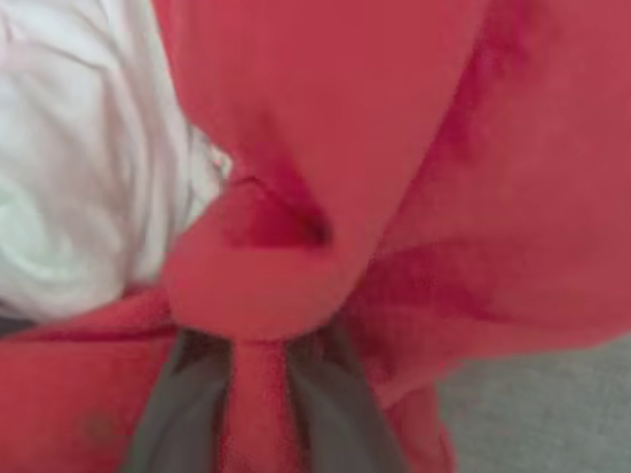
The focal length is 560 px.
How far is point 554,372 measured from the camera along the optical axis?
0.12 metres

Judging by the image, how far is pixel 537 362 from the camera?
4.54 inches

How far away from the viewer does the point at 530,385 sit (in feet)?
0.38

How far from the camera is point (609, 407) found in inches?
4.51
